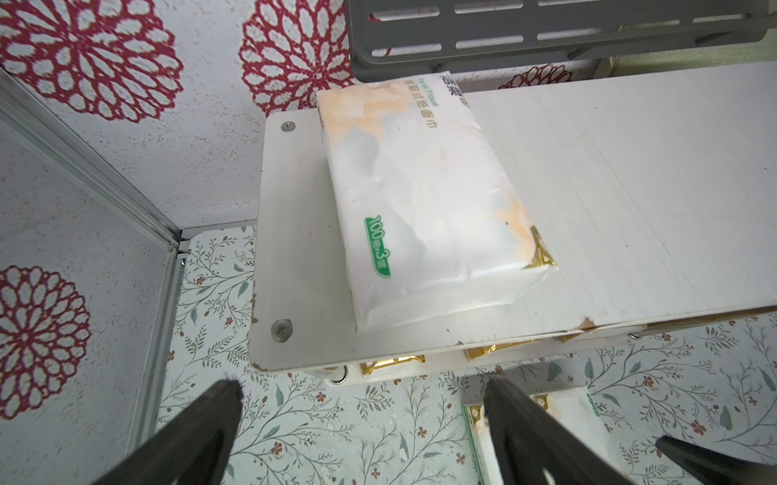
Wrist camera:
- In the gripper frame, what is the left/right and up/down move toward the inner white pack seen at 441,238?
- right: 32 mm, up: 34 mm
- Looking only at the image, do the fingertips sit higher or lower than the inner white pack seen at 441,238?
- lower
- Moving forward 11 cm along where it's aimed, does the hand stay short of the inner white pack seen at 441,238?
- no
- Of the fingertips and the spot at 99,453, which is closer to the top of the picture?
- the fingertips
